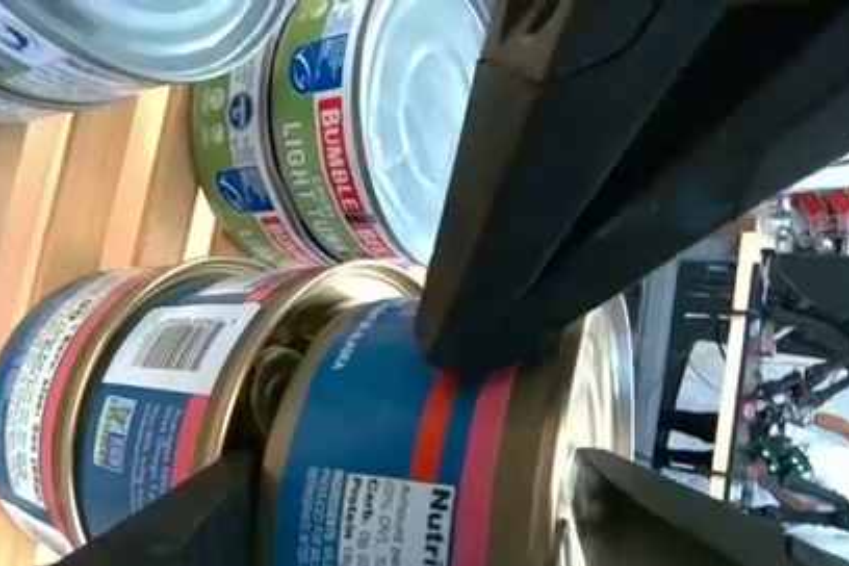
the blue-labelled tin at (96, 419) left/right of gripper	left
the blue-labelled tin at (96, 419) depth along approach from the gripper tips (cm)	2.3
